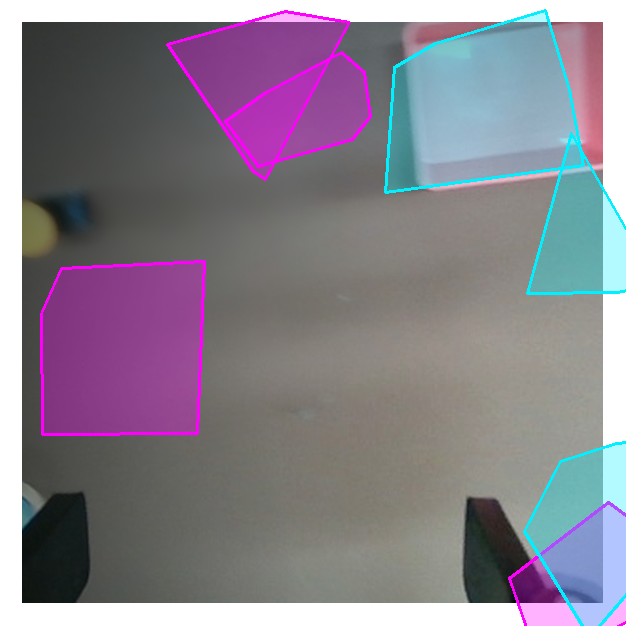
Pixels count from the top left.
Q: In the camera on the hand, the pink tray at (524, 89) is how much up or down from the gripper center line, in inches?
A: up by 7 in
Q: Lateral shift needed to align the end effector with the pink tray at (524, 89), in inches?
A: right by 6 in
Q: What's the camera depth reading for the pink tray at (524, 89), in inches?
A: ~19 in
